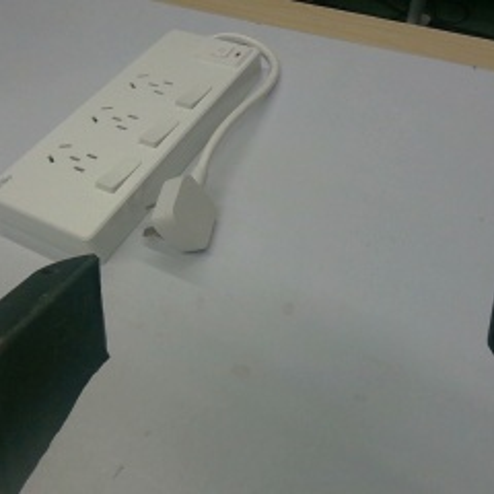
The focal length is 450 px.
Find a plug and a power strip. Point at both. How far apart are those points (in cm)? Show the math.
Plug: at (184, 213), depth ≈ 24.7 cm
Power strip: at (75, 194), depth ≈ 26.5 cm
Offset in the image plane ≈ 6.9 cm
Depth offset = 26.5 - 24.7 = 1.8 cm
Straight-line distance = √(offset in the image plane² + depth offset²) = √(6.9² + 1.8²) = 7.1 cm
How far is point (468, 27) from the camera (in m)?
1.648
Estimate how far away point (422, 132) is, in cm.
32.3
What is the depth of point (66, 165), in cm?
28.0
